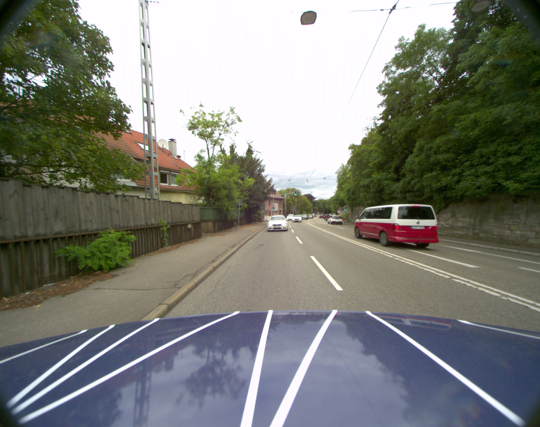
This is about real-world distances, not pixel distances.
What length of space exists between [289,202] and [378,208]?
50.9 meters

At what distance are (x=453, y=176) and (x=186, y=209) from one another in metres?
15.1

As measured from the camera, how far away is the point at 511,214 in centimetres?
929

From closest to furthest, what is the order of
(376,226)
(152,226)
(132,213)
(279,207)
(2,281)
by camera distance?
1. (2,281)
2. (132,213)
3. (152,226)
4. (376,226)
5. (279,207)

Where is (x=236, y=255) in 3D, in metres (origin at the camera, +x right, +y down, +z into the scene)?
(-1.43, 1.67, 7.87)

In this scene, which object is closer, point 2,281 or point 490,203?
point 2,281

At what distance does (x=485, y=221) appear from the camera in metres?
10.4

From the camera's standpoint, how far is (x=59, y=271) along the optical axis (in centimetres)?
398

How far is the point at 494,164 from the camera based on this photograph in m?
9.17

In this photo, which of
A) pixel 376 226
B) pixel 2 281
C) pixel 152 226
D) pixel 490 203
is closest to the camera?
pixel 2 281

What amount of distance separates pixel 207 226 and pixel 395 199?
1791cm

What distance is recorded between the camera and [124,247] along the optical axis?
548 centimetres

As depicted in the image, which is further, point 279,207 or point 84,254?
point 279,207

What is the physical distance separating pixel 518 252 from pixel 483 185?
10.8 ft

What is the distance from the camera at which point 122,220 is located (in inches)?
222

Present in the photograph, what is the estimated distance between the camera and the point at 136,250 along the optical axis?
609 centimetres

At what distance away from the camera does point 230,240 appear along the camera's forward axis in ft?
37.1

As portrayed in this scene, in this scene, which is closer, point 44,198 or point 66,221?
point 44,198

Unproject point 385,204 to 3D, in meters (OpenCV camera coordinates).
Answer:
(12.45, -1.18, 20.58)

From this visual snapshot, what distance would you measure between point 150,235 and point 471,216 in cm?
1682

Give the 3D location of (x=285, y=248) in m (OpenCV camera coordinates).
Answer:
(0.75, 1.70, 9.83)

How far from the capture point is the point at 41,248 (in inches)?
143

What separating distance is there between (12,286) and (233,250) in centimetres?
584
